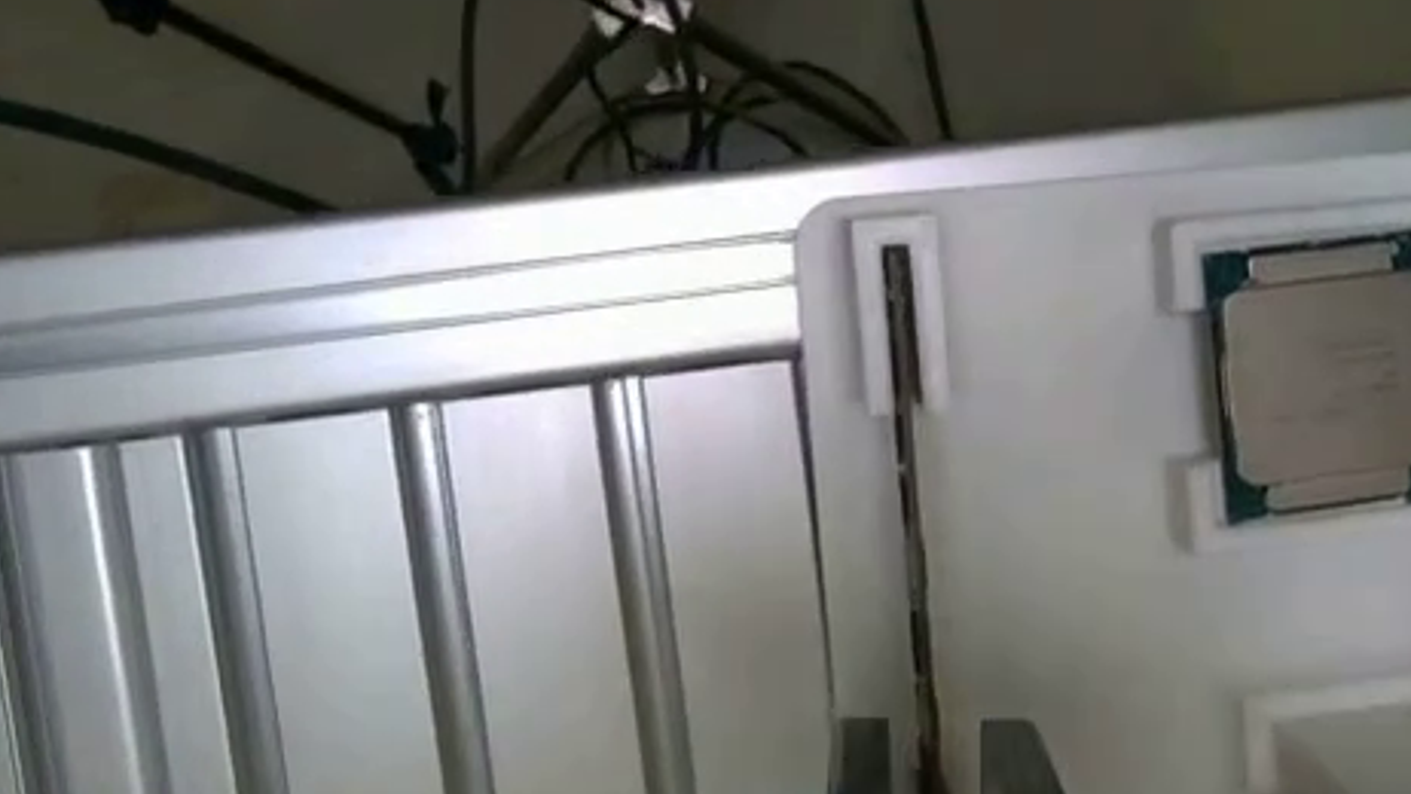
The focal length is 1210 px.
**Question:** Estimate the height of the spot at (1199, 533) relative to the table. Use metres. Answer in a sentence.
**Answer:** Its height is 0.016m.

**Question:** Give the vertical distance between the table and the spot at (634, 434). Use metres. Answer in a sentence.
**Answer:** It's 0.000m up.

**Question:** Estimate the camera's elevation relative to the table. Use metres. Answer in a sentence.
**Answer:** It's 0.240m up.

